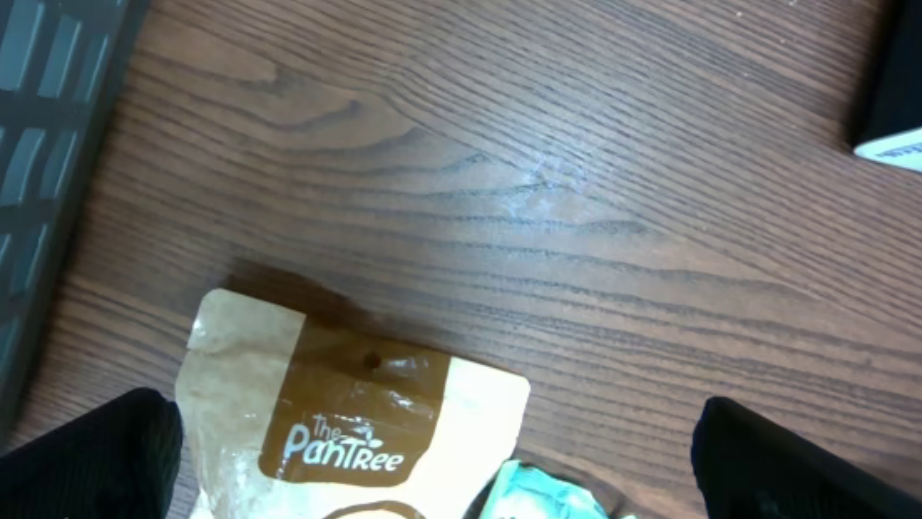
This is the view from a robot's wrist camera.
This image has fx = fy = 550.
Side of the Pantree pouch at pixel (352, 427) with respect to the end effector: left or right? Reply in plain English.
I'm going with left.
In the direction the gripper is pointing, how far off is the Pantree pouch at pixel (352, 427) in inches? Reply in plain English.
About 3.8 in along the axis.
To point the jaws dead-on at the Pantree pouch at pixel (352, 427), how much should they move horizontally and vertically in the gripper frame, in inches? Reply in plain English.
Go 1.3 in to the left and 4.1 in down.
